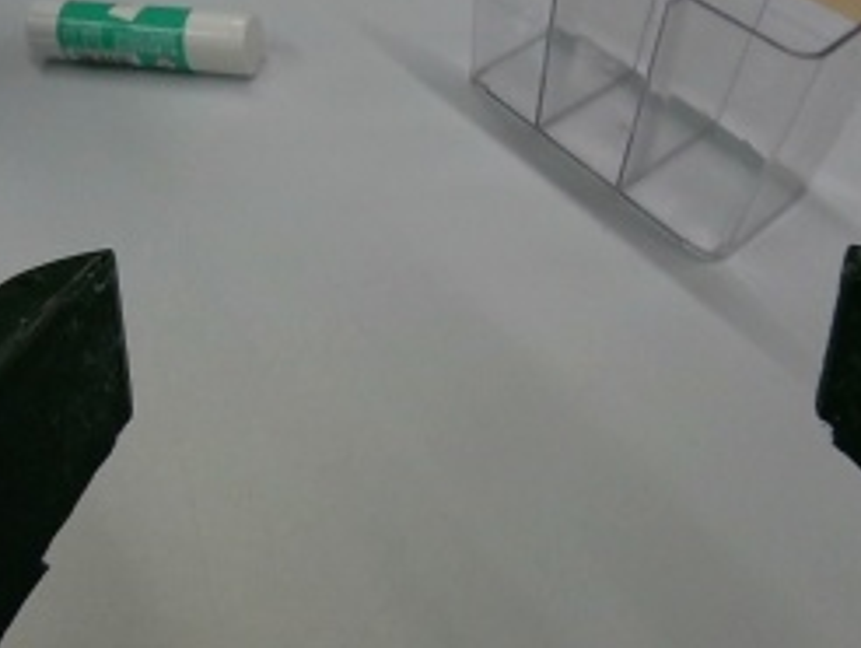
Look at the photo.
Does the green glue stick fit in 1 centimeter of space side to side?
no
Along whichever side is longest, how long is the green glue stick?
Approximately 9.9 centimeters.
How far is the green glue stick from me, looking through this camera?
Maybe 30.5 centimeters.
